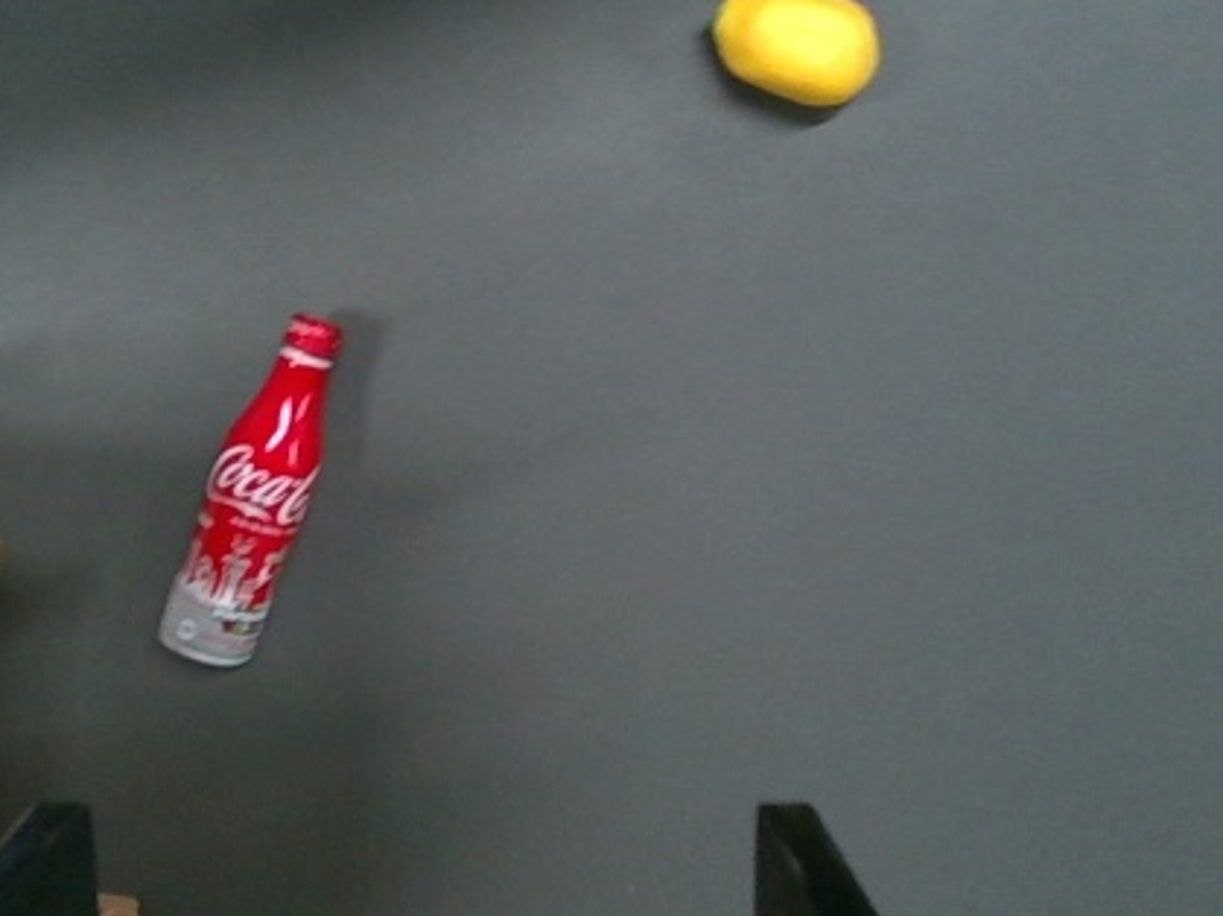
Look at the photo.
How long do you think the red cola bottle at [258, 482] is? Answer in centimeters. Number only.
19.0
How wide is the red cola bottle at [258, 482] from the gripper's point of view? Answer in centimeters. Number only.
5.1
